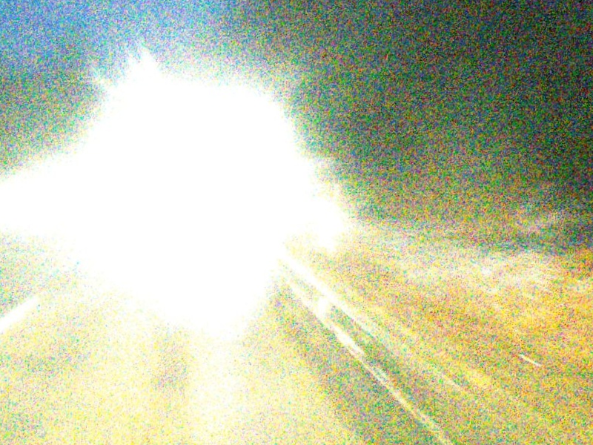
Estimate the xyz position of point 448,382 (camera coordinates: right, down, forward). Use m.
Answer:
(1.17, 1.18, 9.49)

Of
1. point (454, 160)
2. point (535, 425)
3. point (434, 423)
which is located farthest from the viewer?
point (454, 160)

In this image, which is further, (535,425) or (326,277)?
(326,277)

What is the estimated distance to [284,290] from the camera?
17280mm

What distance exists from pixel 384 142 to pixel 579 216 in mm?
24559

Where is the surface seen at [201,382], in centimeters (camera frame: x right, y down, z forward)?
(-73, 117, 923)

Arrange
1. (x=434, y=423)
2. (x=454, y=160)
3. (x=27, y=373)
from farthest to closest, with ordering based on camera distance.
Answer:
(x=454, y=160), (x=27, y=373), (x=434, y=423)

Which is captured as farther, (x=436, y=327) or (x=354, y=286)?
(x=354, y=286)

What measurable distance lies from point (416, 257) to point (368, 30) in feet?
85.4

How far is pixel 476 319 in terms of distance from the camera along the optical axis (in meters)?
12.3

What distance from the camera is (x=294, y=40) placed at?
53459 mm

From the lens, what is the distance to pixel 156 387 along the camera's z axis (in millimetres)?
9021

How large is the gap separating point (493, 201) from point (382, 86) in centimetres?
2045

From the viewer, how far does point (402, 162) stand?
37808 mm

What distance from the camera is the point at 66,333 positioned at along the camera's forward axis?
11.9 meters

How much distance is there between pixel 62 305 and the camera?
14.1 metres

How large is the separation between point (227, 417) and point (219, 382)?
4.39 feet

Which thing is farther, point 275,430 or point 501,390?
point 501,390

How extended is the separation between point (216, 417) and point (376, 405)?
1.37 meters

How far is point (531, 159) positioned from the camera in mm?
24584

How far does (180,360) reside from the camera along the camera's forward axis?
1041 cm

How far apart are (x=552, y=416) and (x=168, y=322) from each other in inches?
257

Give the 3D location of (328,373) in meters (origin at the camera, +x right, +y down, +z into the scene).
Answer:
(0.25, 1.17, 9.88)
